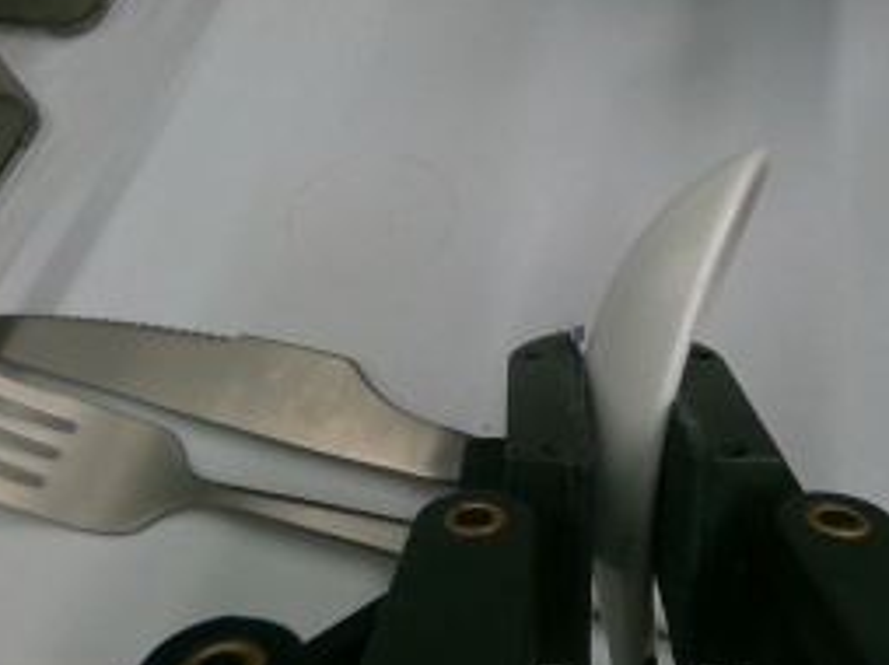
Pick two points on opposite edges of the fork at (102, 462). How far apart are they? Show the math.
Actual size: about 2.4 cm
Opposite edges: (81, 530), (118, 413)
Apparent size = sqrt((118 - 81)^2 + (530 - 413)^2) = 123 px
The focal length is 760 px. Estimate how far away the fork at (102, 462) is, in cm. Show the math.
Distance from the camera = focal length * actual size / apparent size = 760 * 2.4 / 123 = 14.8 cm
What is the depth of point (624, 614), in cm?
8.6
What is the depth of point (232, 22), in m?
0.216
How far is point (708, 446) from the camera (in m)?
0.077
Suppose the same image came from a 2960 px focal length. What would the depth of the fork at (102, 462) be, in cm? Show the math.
Distance from the camera = focal length * actual size / apparent size = 2960 * 2.4 / 123 = 57.8 cm
